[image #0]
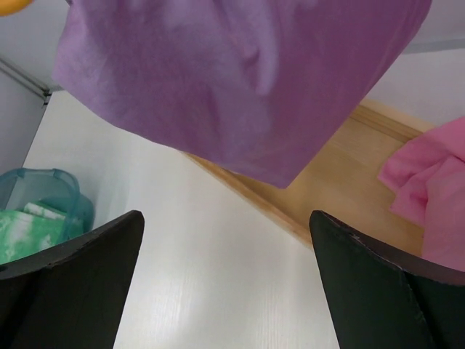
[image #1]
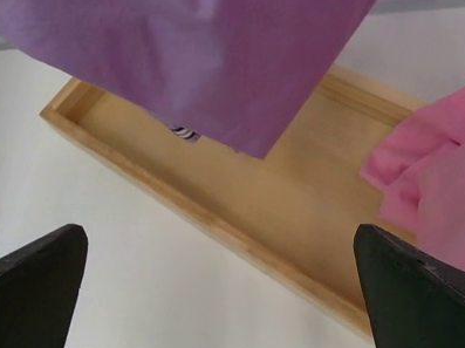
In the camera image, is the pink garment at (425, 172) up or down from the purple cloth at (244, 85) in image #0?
Down
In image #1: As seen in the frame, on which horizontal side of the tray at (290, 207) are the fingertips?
Left
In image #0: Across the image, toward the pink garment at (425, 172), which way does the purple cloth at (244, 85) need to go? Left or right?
Right
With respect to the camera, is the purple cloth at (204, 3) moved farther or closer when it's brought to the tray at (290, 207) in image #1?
Farther
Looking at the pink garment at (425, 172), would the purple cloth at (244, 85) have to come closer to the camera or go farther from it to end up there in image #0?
Farther
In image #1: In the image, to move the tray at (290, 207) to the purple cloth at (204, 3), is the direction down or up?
Up
